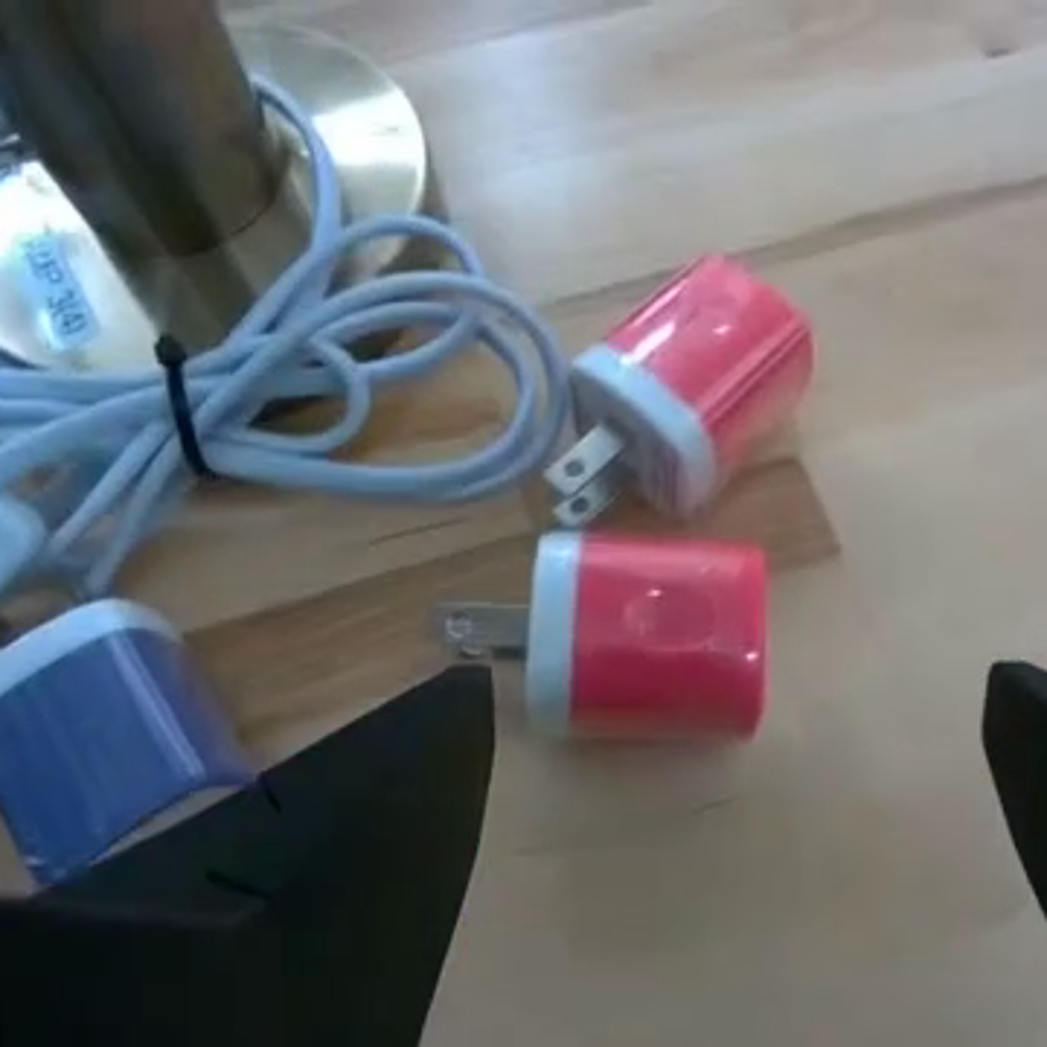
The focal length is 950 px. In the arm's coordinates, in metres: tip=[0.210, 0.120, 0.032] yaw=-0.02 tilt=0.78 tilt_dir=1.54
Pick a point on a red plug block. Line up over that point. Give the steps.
Red plug block: at (655, 626)
Where the gripper would land: (729, 755)
Error right in the picture ≈ -0.011 m
Error up in the picture ≈ 0.016 m
Picture right, in the arm's axes = (cos(yaw), sin(yaw)) = (cos(-0.02), sin(-0.02)) = (1.000, -0.020)
Picture up, in the arm's axes = (-sin(yaw), cos(yaw)) = (0.020, 1.000)
Move = error right × picture right + error up × picture up = -0.011 × (1.000, -0.020) + 0.016 × (0.020, 1.000) = (-0.011, 0.016) m
Target = tip + move = (0.210, 0.120) + (-0.011, 0.016) = (0.199, 0.136) m
Length of the move = √((-0.011)² + 0.016²) = 0.019 m
Lined up before moving (within 0.02 m)? 0.019 < 0.02, so yes
